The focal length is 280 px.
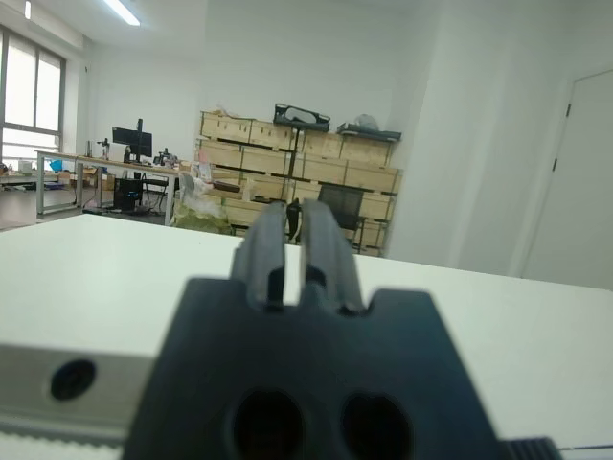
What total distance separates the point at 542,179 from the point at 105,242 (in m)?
2.819

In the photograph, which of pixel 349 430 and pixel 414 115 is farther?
pixel 414 115

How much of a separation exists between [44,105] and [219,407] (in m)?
5.832

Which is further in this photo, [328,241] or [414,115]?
[414,115]

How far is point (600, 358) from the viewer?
0.347 m

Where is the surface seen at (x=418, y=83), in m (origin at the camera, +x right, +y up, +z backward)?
(1.078, 1.267, -2.413)

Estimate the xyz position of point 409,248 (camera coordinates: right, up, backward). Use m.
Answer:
(1.066, -0.154, -2.568)

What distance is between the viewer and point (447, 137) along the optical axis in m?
2.335

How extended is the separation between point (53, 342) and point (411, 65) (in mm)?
3134

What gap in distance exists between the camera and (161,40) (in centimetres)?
390.4

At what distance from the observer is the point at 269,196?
297.0 cm

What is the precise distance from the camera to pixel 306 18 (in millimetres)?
2732

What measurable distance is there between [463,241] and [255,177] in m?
2.025

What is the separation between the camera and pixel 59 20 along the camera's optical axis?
3.764 m

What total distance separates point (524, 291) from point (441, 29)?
94.09 inches

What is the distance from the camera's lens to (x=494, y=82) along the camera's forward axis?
2.221 metres

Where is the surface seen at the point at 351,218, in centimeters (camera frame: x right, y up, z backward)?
(52.1, 12.2, -250.3)

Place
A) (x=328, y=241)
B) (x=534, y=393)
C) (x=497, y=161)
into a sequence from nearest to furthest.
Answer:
(x=328, y=241), (x=534, y=393), (x=497, y=161)

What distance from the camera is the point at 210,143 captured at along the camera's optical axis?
290.5 cm

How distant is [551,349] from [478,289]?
0.213 meters

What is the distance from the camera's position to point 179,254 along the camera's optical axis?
1.693 ft

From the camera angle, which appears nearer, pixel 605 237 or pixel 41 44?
pixel 605 237

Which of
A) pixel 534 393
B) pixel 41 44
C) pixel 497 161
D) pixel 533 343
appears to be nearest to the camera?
pixel 534 393
